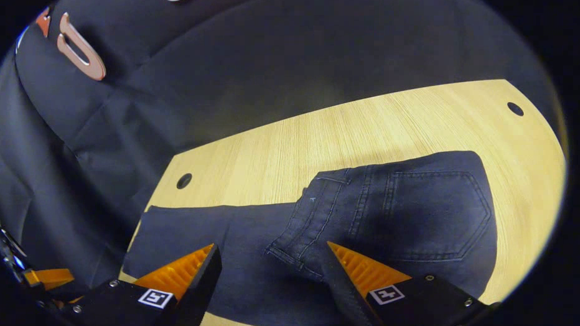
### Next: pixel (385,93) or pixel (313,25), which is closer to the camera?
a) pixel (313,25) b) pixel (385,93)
a

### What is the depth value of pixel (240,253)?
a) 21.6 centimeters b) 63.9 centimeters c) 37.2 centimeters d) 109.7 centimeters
a

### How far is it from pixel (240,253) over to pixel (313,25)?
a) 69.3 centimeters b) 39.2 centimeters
b

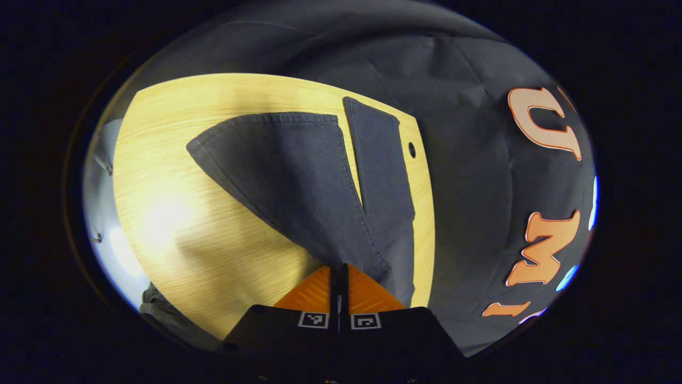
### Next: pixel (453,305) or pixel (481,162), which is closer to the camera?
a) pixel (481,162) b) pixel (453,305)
a

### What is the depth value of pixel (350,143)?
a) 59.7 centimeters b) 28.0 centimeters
b

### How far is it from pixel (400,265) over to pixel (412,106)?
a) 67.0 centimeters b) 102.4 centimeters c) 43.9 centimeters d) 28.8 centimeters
a

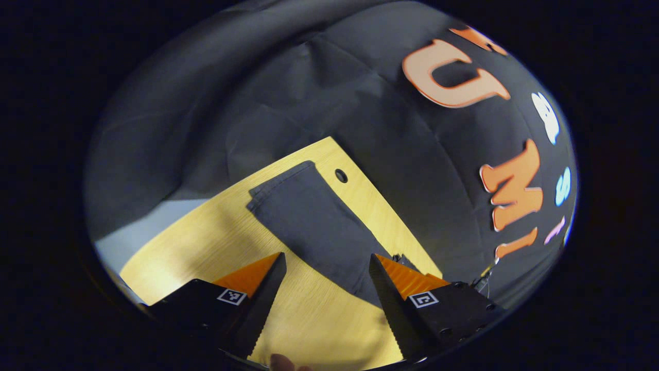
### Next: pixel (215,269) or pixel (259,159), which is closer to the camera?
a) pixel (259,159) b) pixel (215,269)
b

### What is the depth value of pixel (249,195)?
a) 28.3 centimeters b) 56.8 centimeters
a

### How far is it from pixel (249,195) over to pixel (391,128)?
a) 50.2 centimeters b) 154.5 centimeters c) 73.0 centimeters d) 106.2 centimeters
a

